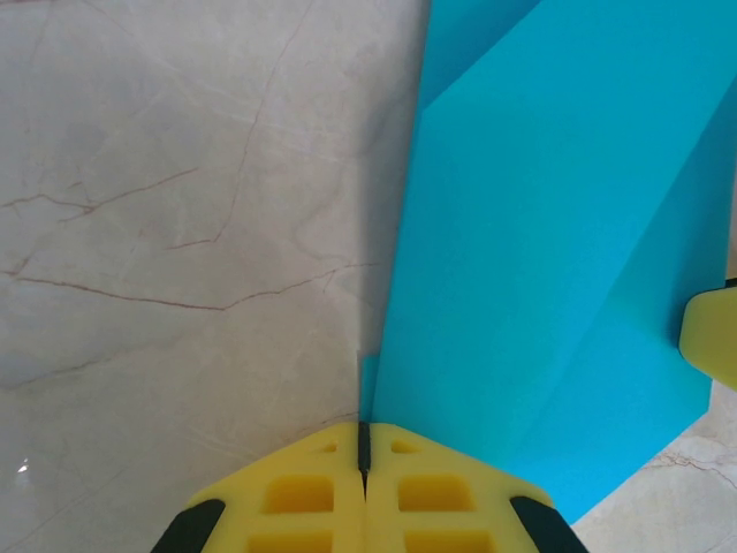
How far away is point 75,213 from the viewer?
2.67 inches

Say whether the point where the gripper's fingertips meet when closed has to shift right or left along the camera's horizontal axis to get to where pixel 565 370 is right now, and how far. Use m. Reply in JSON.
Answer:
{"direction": "right", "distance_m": 0.042}

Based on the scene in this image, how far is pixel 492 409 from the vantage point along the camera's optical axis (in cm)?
9.0

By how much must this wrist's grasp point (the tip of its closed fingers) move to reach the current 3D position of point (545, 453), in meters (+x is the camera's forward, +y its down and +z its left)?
(0.010, 0.005, -0.041)

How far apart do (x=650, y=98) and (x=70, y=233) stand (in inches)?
3.93

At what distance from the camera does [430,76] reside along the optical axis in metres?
0.080

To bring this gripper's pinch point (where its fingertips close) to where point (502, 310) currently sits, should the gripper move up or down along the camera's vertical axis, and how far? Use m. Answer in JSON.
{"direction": "up", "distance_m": 0.029}

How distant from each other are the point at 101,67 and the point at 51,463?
63 millimetres

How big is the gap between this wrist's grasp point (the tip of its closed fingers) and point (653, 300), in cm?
7.3

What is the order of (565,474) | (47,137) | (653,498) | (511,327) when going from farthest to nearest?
(653,498) > (565,474) > (511,327) > (47,137)

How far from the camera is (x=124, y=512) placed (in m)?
0.079

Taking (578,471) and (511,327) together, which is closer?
(511,327)

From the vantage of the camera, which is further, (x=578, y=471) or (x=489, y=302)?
(x=578, y=471)

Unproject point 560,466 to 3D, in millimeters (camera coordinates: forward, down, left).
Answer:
(105, 44, -46)

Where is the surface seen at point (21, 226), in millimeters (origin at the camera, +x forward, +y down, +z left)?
(66, -8, 50)

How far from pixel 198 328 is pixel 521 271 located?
0.191 feet

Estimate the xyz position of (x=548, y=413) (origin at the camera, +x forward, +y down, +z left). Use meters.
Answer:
(0.098, 0.029, -0.041)

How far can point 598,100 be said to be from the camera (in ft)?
0.255

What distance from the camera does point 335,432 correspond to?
84mm

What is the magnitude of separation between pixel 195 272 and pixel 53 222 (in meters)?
0.021

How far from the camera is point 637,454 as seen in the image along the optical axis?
0.110 metres

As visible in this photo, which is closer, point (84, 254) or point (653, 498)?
point (84, 254)

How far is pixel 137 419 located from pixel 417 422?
0.051 m

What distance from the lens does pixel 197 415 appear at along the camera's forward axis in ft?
0.265

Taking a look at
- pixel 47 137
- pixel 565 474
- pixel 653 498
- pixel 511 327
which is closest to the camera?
pixel 47 137

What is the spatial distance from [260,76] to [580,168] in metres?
0.058

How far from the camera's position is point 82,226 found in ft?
0.225
